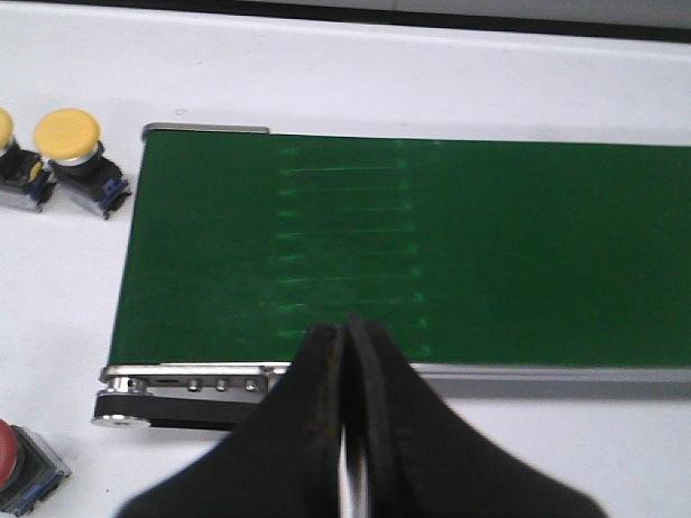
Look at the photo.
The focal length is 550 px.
The red button at pixel 5,461 sits 250 millimeters from the camera.
The camera is separated from point 599,404 by 363 millimeters.
The distance between the lens and point 545,165 is 357 millimeters.
The estimated depth of point 493,452 from the camera is 72 millimeters.
Depth-wise, point 467,10 exceeds point 572,345 by 194 millimeters.
The distance from the camera to point 426,227 comes out to 329 millimeters.
In camera coordinates, point 98,459 has a depth of 322 millimeters.
